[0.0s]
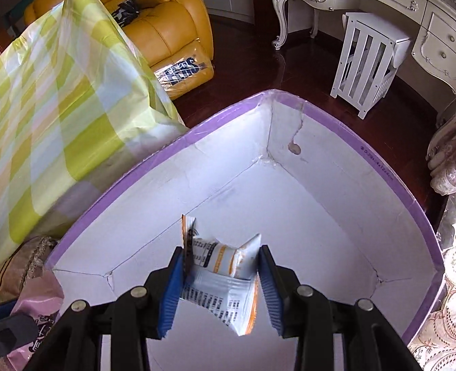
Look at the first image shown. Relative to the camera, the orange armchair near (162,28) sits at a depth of 27 inches.
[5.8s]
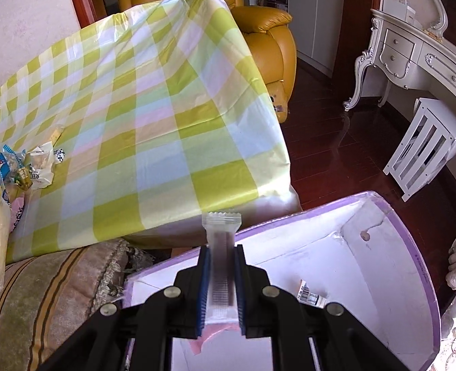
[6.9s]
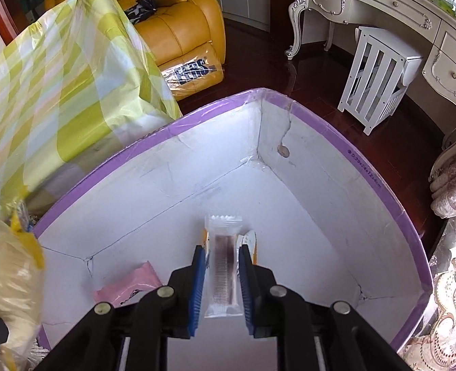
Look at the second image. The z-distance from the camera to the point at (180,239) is 10 inches.
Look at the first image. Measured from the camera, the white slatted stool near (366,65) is 26 inches away.
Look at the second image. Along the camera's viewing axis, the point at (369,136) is 44 inches out.
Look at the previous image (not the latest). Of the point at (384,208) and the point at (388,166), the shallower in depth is the point at (384,208).
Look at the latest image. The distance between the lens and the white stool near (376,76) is 25 inches.
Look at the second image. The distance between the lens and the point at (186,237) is 10 inches.
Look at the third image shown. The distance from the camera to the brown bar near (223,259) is 5 inches.
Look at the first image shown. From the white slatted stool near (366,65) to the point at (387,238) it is 35 inches.
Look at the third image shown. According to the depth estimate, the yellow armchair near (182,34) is 29 inches from the camera.
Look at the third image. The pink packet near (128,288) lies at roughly 8 inches from the camera.
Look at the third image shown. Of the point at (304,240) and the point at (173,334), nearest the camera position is the point at (173,334).
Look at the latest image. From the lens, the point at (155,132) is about 7 inches away.
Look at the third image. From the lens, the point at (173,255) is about 9 inches away.
